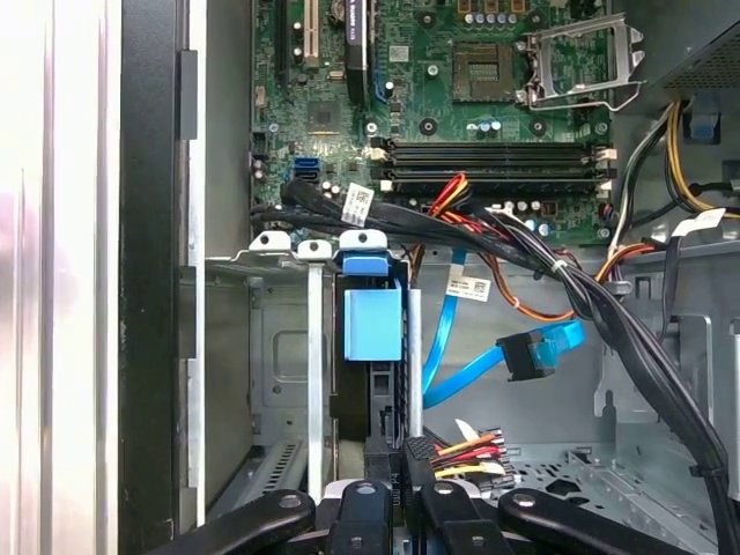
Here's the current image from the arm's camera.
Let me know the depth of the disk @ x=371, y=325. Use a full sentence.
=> Along the camera's viewing axis, the disk @ x=371, y=325 is 169 mm out.
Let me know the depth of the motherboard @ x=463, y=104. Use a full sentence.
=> Along the camera's viewing axis, the motherboard @ x=463, y=104 is 313 mm out.
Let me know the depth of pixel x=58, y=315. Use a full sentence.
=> Along the camera's viewing axis, pixel x=58, y=315 is 329 mm out.
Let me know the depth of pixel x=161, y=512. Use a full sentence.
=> Along the camera's viewing axis, pixel x=161, y=512 is 151 mm out.
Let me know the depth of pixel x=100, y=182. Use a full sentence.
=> Along the camera's viewing axis, pixel x=100, y=182 is 332 mm out.
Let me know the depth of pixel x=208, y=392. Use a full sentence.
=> Along the camera's viewing axis, pixel x=208, y=392 is 230 mm out.
